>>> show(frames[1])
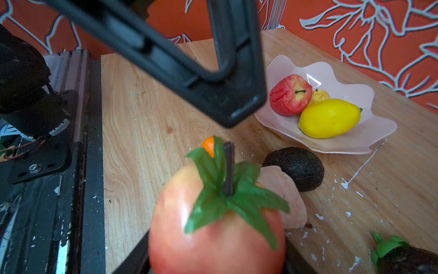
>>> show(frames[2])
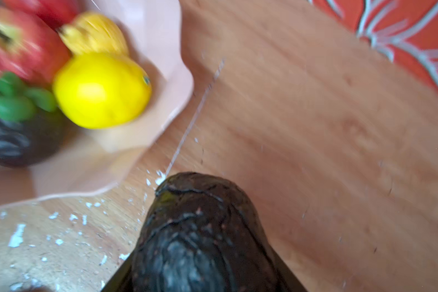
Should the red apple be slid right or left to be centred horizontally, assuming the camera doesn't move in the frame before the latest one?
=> Left
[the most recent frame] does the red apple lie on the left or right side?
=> Left
